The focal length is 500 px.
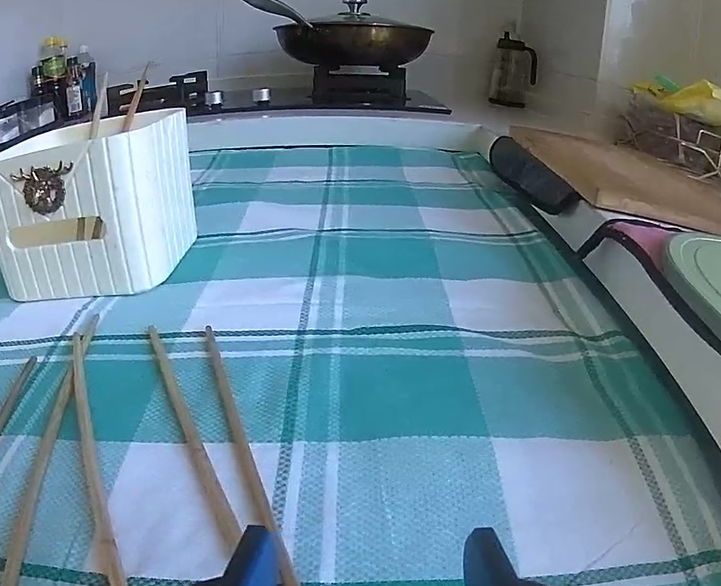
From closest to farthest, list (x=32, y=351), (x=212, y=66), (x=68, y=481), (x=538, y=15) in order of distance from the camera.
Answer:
(x=68, y=481), (x=32, y=351), (x=538, y=15), (x=212, y=66)

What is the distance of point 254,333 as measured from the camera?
0.31m

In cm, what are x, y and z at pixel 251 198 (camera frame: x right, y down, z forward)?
(-12.2, -11.0, 55.1)

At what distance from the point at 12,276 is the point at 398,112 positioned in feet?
2.11

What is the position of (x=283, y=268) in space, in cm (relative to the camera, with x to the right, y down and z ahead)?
(-6.0, -2.0, 39.2)

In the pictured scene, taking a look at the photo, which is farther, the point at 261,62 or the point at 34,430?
the point at 261,62

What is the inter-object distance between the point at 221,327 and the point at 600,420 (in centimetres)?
23.8

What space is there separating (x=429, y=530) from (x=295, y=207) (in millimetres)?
402

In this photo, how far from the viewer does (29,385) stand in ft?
0.85

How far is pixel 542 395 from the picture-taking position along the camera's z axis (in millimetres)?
259

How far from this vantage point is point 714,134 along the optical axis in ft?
2.01

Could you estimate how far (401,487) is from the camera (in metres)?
0.20

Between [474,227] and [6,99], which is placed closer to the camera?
[474,227]

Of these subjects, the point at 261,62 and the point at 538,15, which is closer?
the point at 538,15

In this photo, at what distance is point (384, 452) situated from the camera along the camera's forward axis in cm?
22.2

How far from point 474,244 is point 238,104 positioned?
1.973 feet

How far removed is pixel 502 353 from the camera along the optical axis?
0.963ft

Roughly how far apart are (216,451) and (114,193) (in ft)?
0.68

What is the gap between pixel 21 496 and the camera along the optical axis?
18.5 centimetres

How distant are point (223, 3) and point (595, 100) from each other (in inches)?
37.04

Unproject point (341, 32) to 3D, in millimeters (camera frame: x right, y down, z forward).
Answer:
(-35, -492, 839)

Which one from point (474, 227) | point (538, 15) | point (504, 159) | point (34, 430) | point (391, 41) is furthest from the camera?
point (538, 15)

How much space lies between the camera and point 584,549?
171 mm
